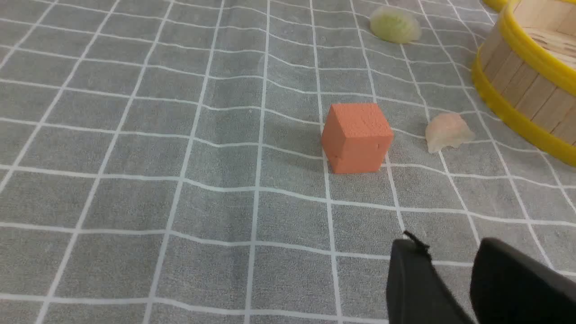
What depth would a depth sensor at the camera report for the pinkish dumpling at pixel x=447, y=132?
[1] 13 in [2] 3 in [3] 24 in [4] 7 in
[1] 13 in
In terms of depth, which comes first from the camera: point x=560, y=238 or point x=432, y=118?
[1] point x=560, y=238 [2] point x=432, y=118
[1] point x=560, y=238
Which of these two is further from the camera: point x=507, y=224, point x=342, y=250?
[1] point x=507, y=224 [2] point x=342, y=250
[1] point x=507, y=224
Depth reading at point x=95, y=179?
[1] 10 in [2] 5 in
[1] 10 in
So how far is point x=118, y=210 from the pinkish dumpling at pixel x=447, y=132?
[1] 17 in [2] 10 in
[2] 10 in
